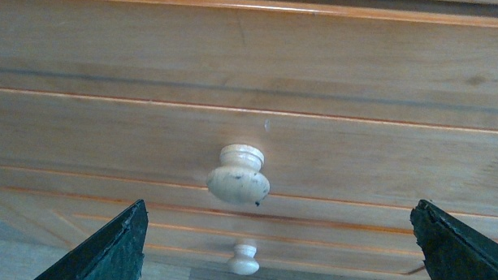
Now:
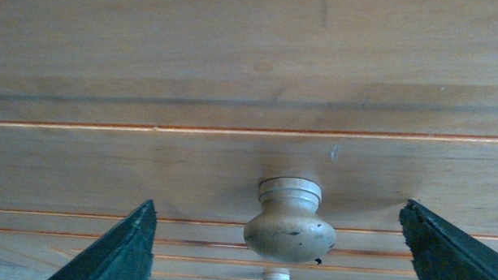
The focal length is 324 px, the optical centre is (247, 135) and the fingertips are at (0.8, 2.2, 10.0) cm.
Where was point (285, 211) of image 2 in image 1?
[235, 164]
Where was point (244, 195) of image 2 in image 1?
[210, 158]
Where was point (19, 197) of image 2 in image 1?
[43, 155]
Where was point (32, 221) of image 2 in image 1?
[47, 180]
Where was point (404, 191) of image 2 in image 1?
[321, 160]
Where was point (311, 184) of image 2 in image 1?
[255, 150]
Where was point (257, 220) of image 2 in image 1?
[215, 169]
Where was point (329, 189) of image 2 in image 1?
[269, 155]
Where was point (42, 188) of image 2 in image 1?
[63, 148]
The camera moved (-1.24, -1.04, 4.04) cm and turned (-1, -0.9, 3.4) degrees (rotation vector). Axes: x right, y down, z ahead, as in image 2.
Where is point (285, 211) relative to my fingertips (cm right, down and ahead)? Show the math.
In image 1: (235, 164)
Lens distortion: small
Without the rotation = (235, 164) rotated by (1, 0.9, -3.4) degrees = (242, 159)
Shift in y = 159 − 211 = -52 px
Pixels from centre = 159 − 135 = 24 px
Depth = (focal length × move down − pixels from centre × move ahead) ÷ shift = (324 × (-1.04) − 24 × 4.04) ÷ (-52) = (-336.96 − 96.96) ÷ (-52) = -433.92 ÷ (-52) = 8.3 cm
Right of the camera = (x − centre x) × depth ÷ focal length = (285 − 247) × 8.3 ÷ 324 = 1.0 cm
Down from the camera = (y − centre y) × depth ÷ focal length = (211 − 135) × 8.3 ÷ 324 = 1.9 cm
From the fingertips = (right, down, depth) − fingertips = (1.0, 1.9, 8.3) − (0.8, 2.2, 10.0) = (0.2, -0.3, -1.7) cm
Is that point where the fingertips would close? maybe
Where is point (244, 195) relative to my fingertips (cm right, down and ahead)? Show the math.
In image 1: (210, 158)
Lens distortion: small
Without the rotation = (210, 158) rotated by (1, 0.9, -3.4) degrees = (216, 154)
Shift in y = 154 − 195 = -41 px
Pixels from centre = 154 − 135 = 19 px
Depth = (focal length × move down − pixels from centre × move ahead) ÷ shift = (324 × (-1.04) − 19 × 4.04) ÷ (-41) = (-336.96 − 76.76) ÷ (-41) = -413.72 ÷ (-41) = 10.1 cm
Right of the camera = (x − centre x) × depth ÷ focal length = (244 − 247) × 10.1 ÷ 324 = -0.1 cm
Down from the camera = (y − centre y) × depth ÷ focal length = (195 − 135) × 10.1 ÷ 324 = 1.9 cm
From the fingertips = (right, down, depth) − fingertips = (-0.1, 1.9, 10.1) − (0.8, 2.2, 10.0) = (-0.9, -0.3, 0.1) cm
Is that point where the fingertips would close? yes
